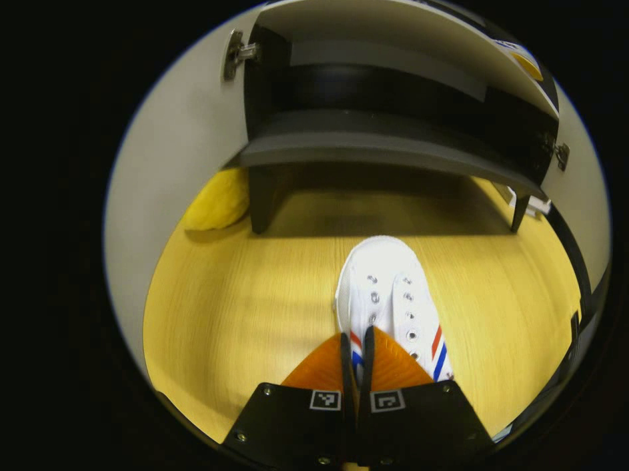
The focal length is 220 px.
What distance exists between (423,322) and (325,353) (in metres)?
0.07

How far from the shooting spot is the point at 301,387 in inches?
2.75

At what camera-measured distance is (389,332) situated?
0.366 feet

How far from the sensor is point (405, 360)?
8.0 centimetres

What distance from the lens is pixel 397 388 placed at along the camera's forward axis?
5.6 centimetres

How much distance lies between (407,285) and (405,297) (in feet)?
0.04

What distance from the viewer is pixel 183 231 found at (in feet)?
0.83

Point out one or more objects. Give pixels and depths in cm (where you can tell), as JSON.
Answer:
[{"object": "shoe cabinet", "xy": [391, 144]}, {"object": "white shoe", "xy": [391, 296], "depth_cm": 13.5}, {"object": "wooden floor", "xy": [230, 316]}]

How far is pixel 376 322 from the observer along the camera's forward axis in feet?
0.40

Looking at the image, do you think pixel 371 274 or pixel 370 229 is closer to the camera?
pixel 371 274

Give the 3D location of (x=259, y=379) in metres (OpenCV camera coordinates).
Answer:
(-0.051, 0.125, 0.126)

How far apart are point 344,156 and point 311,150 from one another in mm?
25

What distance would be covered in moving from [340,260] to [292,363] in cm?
11.8

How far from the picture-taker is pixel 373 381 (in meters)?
0.07

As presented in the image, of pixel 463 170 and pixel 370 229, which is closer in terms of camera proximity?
pixel 463 170

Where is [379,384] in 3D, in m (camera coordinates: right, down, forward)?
(0.024, 0.072, 0.066)

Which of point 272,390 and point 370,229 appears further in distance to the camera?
point 370,229

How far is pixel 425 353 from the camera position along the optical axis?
0.09 m
